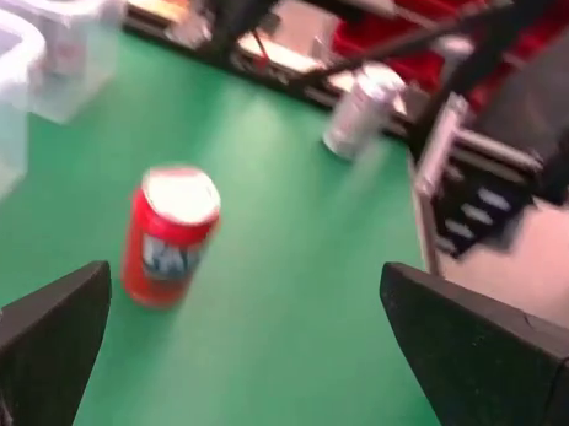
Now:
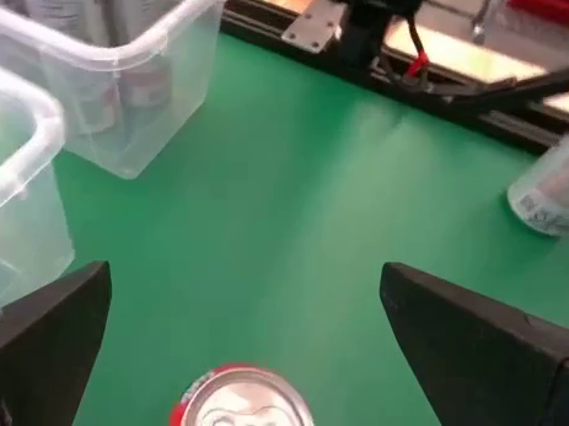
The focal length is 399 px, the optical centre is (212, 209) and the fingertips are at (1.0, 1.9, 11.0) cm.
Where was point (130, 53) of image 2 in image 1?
[75, 10]
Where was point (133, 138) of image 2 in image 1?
[60, 94]
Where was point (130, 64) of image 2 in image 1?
[75, 19]
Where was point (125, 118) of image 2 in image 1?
[52, 80]
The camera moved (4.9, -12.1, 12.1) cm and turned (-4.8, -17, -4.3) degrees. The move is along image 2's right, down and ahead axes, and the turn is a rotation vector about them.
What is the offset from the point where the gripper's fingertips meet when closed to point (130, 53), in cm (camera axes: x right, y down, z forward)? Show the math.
In image 1: (75, 10)
Lens distortion: small
Without the rotation = (75, 10) rotated by (4.8, 17, 4.3) degrees = (211, -28)
Shift in x = 211 - 130 = 81 px
Pixels from centre = 211 - 212 = -1 px
Depth = (focal length * move right - pixels from centre * move ahead) / shift = (399 * 4.9 - (-1) * 12.1) / 81 = (1955.1 - (-12.1)) / 81 = 1967.2 / 81 = 24.3 cm
Right of the camera = (x - centre x) * depth / focal length = (130 - 212) * 24.3 / 399 = -5.0 cm
Down from the camera = (y - centre y) * depth / focal length = (53 - 209) * 24.3 / 399 = -9.5 cm
Offset = (right, down, depth) - fingertips = (-5.0, -9.5, 24.3) - (1.0, 1.9, 11.0) = (-6.0, -11.4, 13.3) cm
If I closed now, would that point be between the fingertips? no
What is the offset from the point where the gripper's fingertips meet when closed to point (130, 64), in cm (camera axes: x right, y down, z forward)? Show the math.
In image 1: (75, 19)
Lens distortion: small
Without the rotation = (75, 19) rotated by (4.8, 17, 4.3) degrees = (211, -18)
Shift in y = -18 - 64 = -82 px
Pixels from centre = -18 - 209 = -227 px
Depth = (focal length * move down - pixels from centre * move ahead) / shift = (399 * (-12.1) - (-227) * 12.1) / (-82) = (-4827.9 - (-2746.7)) / (-82) = -2081.2 / (-82) = 25.4 cm
Right of the camera = (x - centre x) * depth / focal length = (130 - 212) * 25.4 / 399 = -5.2 cm
Down from the camera = (y - centre y) * depth / focal length = (64 - 209) * 25.4 / 399 = -9.2 cm
Offset = (right, down, depth) - fingertips = (-5.2, -9.2, 25.4) - (1.0, 1.9, 11.0) = (-6.2, -11.1, 14.4) cm
If I closed now, would that point be between the fingertips? no
